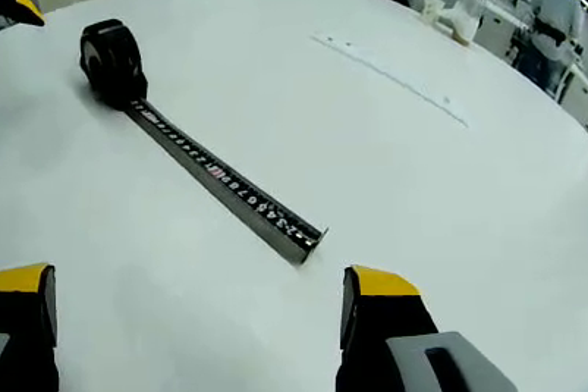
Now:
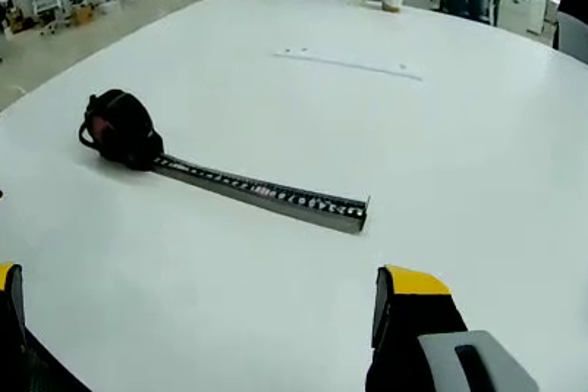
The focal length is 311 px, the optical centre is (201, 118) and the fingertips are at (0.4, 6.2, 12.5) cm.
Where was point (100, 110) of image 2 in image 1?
[92, 36]
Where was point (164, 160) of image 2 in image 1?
[140, 106]
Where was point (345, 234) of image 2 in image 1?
[283, 259]
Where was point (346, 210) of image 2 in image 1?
[295, 233]
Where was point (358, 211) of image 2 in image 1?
[308, 239]
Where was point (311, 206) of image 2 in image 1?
[259, 210]
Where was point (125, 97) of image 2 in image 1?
[120, 29]
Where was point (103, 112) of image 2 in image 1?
[94, 38]
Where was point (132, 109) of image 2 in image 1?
[123, 43]
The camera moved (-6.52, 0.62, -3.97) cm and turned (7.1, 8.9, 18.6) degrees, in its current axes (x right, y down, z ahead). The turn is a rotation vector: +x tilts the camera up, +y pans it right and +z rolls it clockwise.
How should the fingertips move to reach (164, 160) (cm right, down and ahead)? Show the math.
In image 1: (140, 106)
Lens distortion: small
Corrected for the turn = (140, 106) rotated by (-7.1, -8.9, -18.6) degrees = (94, 174)
Shift in x = 94 - 164 = -70 px
Pixels from centre = 94 - 201 = -107 px
Depth = (focal length × move right - pixels from centre × move ahead) / shift = (311 × (-6.52) - (-107) × (-3.97)) / (-70) = (-2027.72 - 424.79) / (-70) = -2452.51 / (-70) = 35.0 cm
Right of the camera ≈ -4.2 cm
Down from the camera ≈ 4.9 cm
Offset = (right, down, depth) - fingertips = (-4.2, 4.9, 35.0) - (0.4, 6.2, 12.5) = (-4.6, -1.3, 22.5) cm
Between the fingers? no
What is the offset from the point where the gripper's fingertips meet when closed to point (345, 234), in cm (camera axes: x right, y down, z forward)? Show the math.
In image 1: (283, 259)
Lens distortion: too large to triangulate
Depth ≈ 23.8 cm
Right of the camera ≈ 12.6 cm
Down from the camera ≈ 10.1 cm
Offset = (right, down, depth) - fingertips = (12.6, 10.1, 23.8) - (0.4, 6.2, 12.5) = (12.2, 3.9, 11.3) cm
Between the fingers? no
